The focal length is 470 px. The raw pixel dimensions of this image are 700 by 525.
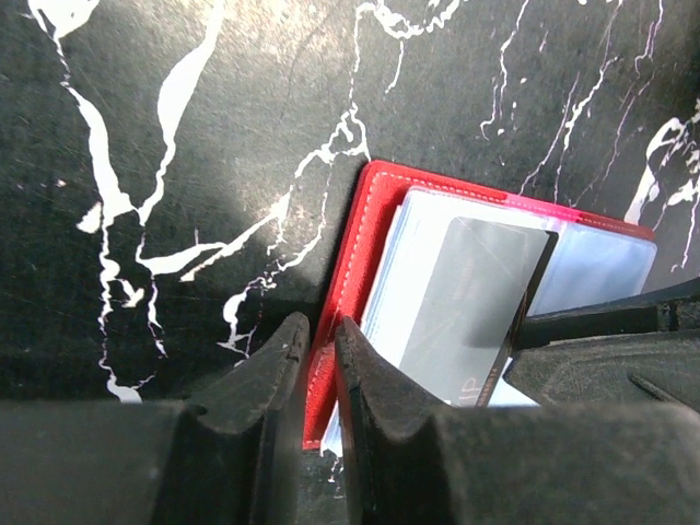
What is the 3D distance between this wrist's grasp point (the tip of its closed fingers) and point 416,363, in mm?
38

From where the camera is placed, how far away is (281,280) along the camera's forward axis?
0.460ft

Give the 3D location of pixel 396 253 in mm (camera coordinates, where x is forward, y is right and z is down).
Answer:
(142, 14, -3)

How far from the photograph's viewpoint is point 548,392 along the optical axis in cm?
15.5

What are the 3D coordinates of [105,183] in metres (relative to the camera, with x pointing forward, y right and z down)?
(0.107, -0.057, -0.018)

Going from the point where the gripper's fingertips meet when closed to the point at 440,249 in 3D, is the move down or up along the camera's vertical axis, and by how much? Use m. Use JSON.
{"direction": "up", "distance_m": 0.023}

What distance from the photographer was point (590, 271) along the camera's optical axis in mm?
192

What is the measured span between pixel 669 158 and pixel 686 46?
0.04m

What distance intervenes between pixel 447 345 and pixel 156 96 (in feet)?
0.39

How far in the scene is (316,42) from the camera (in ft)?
0.39

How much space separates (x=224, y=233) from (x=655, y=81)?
171 millimetres

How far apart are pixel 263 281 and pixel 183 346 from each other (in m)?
0.03

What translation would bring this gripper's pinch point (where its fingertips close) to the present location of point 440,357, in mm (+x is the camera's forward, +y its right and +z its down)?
(17, 41, 14)

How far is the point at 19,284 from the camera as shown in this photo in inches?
4.19

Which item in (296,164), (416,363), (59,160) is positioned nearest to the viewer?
(59,160)

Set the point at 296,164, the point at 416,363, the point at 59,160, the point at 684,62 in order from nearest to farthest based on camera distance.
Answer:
the point at 59,160 < the point at 296,164 < the point at 416,363 < the point at 684,62

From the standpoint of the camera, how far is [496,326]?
6.83 inches

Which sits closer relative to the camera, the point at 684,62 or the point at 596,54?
the point at 596,54

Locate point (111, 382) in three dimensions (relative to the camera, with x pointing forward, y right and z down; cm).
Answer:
(12.7, -6.6, 3.3)

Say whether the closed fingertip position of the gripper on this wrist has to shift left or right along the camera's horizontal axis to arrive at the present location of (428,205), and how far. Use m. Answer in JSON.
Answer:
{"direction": "right", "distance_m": 0.033}

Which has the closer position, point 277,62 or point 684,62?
point 277,62

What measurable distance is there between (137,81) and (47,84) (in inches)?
0.70

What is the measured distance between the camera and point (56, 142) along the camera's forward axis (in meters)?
0.10

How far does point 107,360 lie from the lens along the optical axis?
124 millimetres

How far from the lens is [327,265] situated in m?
0.15

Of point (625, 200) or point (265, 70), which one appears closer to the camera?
point (265, 70)

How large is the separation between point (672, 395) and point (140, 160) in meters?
0.16
